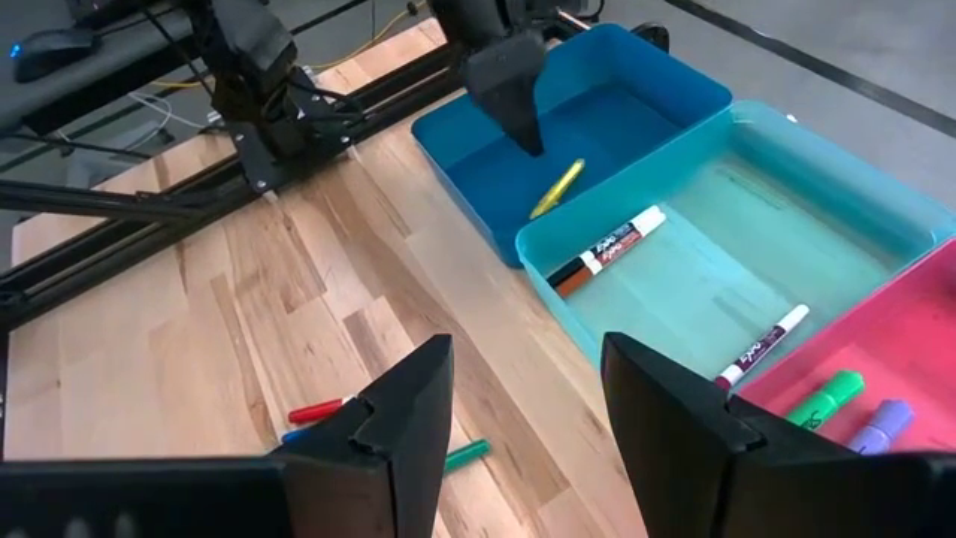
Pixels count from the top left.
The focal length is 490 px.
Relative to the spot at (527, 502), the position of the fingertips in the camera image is higher.
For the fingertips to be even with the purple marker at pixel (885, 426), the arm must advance 6.1 in.
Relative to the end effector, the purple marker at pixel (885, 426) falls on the right.
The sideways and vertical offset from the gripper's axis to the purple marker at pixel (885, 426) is 9.5 in to the right and 5.6 in down.
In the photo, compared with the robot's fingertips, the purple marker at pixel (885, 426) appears lower.
